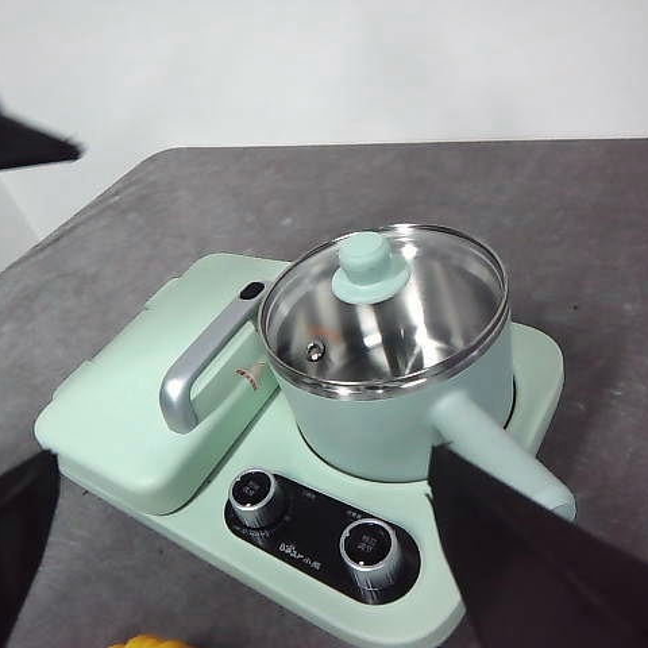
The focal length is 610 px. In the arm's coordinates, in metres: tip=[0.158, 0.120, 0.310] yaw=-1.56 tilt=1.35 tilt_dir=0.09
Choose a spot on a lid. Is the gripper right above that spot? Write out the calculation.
Lid: pixel (389, 309)
Spot straight below the gripper: below the picture
Offset right in the picture ≈ 0.046 m
Offset up in the picture ≈ 0.221 m
Picture right, in the arm's axes = (cos(yaw), sin(yaw)) = (cos(-1.56), sin(-1.56)) = (0.011, -1.000)
Picture up, in the arm's axes = (-sin(yaw), cos(yaw)) = (1.000, 0.011)
Move = offset right × picture right + offset up × picture up = 0.046 × (0.011, -1.000) + 0.221 × (1.000, 0.011) = (0.222, -0.044) m
Goal = tip + move = (0.158, 0.120) + (0.222, -0.044) = (0.380, 0.076) m
Distance to move = √(0.222² + (-0.044)²) = 0.226 m
Lined up (within 0.02 m)? 0.226 ≥ 0.02, so no
